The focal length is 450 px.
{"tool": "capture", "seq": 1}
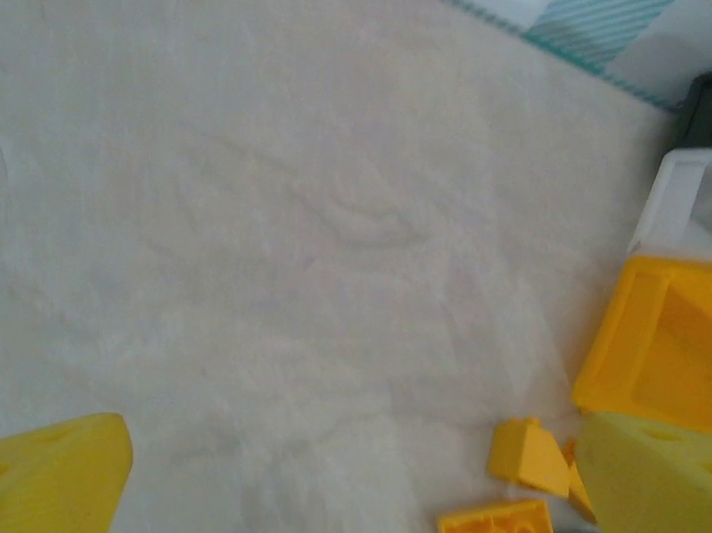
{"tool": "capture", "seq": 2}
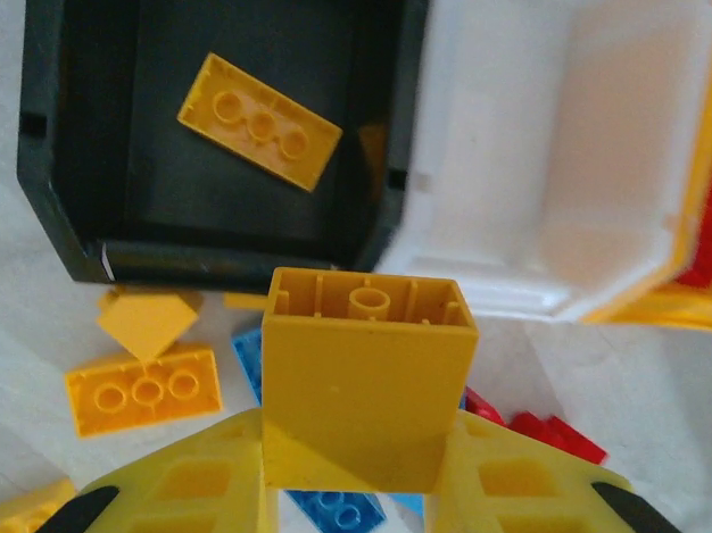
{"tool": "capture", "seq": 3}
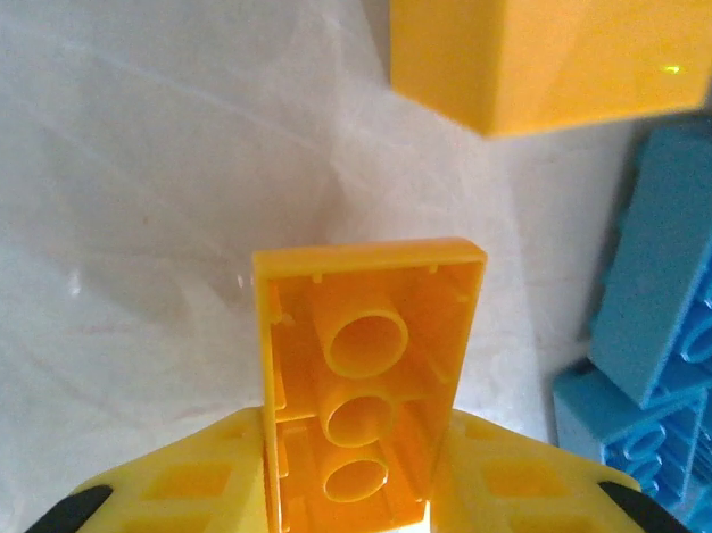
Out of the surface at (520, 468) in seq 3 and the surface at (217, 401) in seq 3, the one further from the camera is the surface at (217, 401) in seq 3.
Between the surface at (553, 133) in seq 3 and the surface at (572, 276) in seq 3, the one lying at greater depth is the surface at (572, 276) in seq 3.
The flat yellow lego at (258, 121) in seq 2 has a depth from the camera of 7.8 in.
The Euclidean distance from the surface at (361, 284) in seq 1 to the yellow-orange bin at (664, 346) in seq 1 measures 9.2 in.
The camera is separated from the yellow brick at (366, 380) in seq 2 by 2.9 in.
